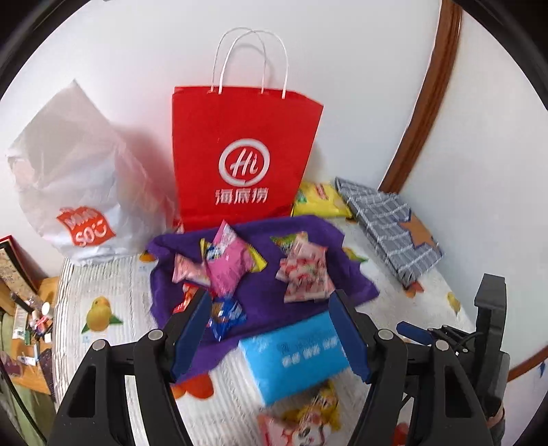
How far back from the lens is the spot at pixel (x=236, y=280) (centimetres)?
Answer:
31.4
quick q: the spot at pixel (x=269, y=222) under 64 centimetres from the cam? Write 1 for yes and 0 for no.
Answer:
1
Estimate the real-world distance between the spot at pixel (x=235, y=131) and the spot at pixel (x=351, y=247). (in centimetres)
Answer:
34.4
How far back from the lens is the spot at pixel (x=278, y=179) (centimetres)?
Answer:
36.9
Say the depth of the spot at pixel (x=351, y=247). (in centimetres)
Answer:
45.6
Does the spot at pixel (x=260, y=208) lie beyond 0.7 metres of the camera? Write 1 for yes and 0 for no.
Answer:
0
